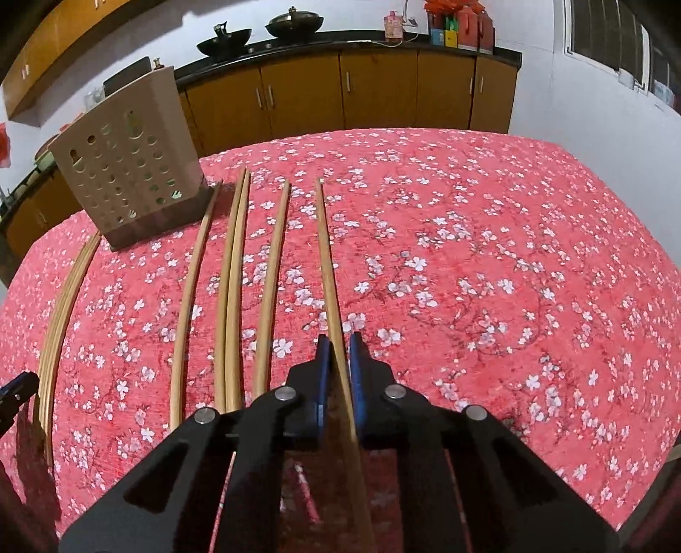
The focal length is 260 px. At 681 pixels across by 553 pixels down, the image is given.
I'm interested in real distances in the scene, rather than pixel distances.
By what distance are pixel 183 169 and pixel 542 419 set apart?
0.979 feet

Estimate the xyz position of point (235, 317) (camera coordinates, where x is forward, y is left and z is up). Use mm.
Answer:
(141, 60, -24)

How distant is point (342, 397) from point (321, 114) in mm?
1359

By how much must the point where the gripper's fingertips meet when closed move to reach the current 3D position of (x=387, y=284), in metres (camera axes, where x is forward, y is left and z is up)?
(0.023, -0.027, 0.032)

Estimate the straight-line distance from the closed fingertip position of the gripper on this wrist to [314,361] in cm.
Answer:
3.4

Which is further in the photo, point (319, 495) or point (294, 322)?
point (294, 322)

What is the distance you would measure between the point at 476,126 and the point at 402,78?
0.605 metres

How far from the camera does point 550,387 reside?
0.099 m

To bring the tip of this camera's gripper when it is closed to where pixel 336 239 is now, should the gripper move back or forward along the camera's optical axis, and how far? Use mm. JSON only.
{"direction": "forward", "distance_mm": 51}

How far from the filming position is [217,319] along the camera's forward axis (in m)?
0.142

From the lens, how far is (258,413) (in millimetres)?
68

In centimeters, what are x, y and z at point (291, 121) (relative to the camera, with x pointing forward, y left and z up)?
(114.6, 24.4, 77.8)

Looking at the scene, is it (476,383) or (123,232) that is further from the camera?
(123,232)

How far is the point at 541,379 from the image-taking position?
0.103m

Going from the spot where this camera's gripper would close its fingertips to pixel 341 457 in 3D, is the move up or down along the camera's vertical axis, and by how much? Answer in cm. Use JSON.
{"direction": "down", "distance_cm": 4.3}

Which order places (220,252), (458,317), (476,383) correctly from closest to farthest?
1. (476,383)
2. (458,317)
3. (220,252)

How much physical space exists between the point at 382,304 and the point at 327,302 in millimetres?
30

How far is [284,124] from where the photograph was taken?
114.9cm

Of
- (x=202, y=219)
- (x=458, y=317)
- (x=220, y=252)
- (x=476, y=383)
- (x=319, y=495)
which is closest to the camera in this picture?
(x=319, y=495)

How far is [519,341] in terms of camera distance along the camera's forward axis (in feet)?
0.392

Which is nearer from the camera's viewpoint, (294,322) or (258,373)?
(258,373)

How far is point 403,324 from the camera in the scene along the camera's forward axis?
13.5 cm

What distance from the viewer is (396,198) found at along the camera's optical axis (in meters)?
0.211

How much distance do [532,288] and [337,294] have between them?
130 millimetres

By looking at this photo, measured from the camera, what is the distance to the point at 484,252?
0.540ft

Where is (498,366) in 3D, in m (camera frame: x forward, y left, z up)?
(0.113, -0.082, -0.047)

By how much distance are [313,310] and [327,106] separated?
130.9 centimetres
